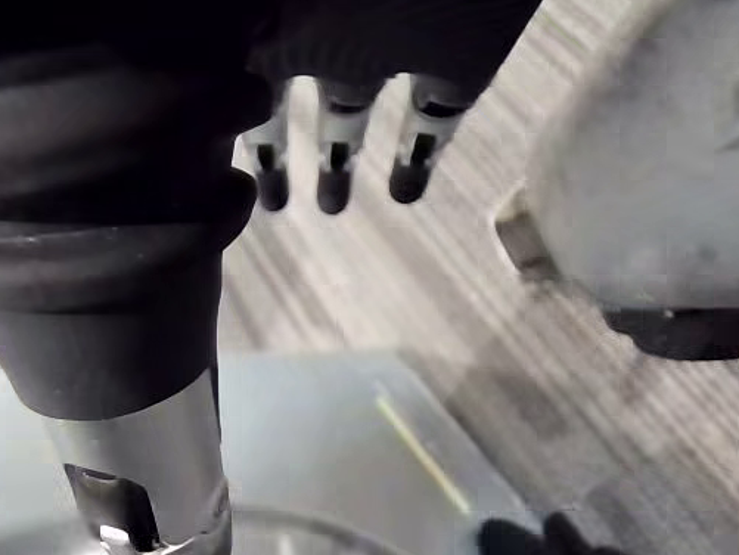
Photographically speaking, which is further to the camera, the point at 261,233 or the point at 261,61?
the point at 261,233

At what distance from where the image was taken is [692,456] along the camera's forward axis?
0.40 m

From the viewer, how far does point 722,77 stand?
127 millimetres

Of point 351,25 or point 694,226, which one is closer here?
point 351,25

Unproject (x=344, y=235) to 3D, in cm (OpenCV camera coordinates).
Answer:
(-3.2, -5.2, 54.5)

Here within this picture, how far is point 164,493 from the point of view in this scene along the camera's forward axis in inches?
2.97

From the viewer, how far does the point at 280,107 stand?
0.412 feet

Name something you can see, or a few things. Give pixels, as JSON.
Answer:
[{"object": "flat grey-blue panel", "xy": [337, 443]}]

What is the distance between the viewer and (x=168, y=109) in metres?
0.05

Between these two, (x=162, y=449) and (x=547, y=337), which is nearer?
(x=162, y=449)

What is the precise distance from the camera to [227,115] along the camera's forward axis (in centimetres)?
5.4

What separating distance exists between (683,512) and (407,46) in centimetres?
46.5

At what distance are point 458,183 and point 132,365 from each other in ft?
1.52

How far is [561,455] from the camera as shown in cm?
43.4

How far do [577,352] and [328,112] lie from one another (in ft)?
1.22

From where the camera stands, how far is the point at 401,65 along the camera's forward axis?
91 millimetres

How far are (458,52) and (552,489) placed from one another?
447 mm

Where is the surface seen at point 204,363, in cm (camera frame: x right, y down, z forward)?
(-2.7, 1.4, 7.1)
